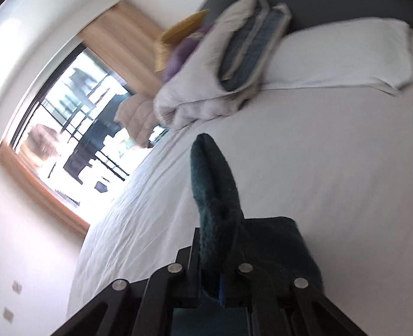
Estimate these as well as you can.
* **the spot at pixel (238,176) depth from viewpoint:** 0.407 metres
* **the spot at pixel (82,91) or the spot at pixel (133,206) nearer camera:** the spot at pixel (133,206)
* **camera range to the spot at pixel (149,176):** 0.978 metres
* **the spot at pixel (335,115) observed depth:** 0.309 metres
* **the spot at pixel (176,168) distance from lens:** 0.730 metres
* **camera-to-spot at pixel (346,168) distance:** 0.221 metres
